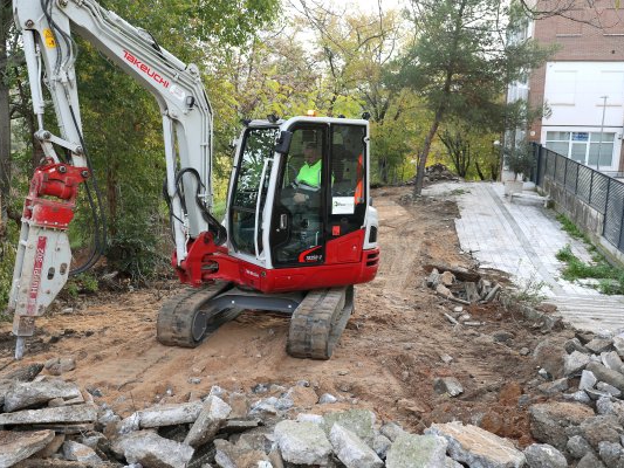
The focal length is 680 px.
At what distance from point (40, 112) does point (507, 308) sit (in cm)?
698

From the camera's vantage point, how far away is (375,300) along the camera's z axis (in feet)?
33.2

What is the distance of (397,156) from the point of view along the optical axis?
30280 mm

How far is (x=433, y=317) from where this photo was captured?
9415 millimetres

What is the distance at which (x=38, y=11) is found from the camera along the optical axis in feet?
19.0

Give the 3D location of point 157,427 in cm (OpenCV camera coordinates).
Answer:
(-114, 143, 498)

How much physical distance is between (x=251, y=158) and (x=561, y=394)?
394cm

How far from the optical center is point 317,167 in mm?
7275

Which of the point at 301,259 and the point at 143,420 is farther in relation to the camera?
the point at 301,259

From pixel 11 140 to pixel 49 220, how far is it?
15.7 ft

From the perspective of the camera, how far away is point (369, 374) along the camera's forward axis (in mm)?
6733

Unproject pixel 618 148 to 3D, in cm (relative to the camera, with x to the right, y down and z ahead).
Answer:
(1331, -374, 3025)

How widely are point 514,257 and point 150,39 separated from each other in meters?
10.3

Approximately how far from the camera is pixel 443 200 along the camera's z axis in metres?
23.5

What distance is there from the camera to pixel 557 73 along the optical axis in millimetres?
29150

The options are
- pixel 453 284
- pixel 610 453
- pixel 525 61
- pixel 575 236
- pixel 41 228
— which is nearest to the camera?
pixel 610 453

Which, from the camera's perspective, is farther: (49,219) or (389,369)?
(389,369)

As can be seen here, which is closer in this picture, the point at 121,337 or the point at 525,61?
the point at 121,337

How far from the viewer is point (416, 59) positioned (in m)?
22.3

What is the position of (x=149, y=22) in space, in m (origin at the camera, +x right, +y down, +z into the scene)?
(-2.26, -2.93, 9.37)

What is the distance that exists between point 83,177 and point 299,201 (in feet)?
7.59

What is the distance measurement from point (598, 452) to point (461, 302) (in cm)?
574

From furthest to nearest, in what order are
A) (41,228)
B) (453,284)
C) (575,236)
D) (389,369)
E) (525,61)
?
(525,61) → (575,236) → (453,284) → (389,369) → (41,228)
